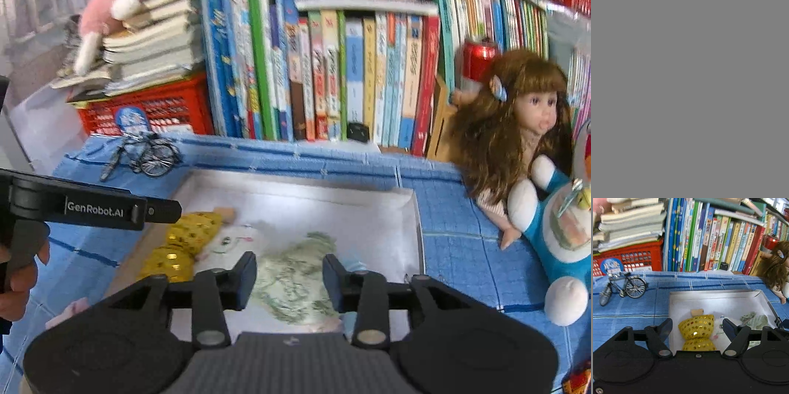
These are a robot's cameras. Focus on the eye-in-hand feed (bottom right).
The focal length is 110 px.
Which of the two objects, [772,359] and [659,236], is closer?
[772,359]

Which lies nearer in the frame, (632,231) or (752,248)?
(632,231)

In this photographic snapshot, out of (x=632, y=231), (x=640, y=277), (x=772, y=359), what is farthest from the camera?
(x=640, y=277)

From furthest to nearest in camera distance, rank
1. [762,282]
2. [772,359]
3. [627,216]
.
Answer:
[762,282], [627,216], [772,359]

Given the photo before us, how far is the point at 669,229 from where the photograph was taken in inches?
11.30

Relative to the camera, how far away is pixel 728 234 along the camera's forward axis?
0.35m

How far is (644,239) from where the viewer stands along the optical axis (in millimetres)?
257

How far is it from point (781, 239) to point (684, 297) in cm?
55.4

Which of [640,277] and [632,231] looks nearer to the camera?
[632,231]

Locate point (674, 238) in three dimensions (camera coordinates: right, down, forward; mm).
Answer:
(-51, -176, 311)

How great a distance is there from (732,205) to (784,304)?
1.391 ft

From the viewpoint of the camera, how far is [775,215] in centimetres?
28.9

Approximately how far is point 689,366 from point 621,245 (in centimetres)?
32.9

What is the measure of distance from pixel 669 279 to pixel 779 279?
424 millimetres

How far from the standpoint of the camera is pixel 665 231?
288mm

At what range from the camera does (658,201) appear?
219mm

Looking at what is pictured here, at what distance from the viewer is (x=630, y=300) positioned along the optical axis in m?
0.30

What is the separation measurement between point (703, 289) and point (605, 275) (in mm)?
369

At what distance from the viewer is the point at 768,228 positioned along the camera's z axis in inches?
13.48

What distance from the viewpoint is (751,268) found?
17.10 inches

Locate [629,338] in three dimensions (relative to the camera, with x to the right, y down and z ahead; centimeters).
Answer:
(-4.6, 3.2, 7.2)

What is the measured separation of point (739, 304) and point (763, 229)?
0.970ft

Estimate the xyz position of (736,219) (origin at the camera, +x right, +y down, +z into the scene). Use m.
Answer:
(0.157, -0.272, 0.308)
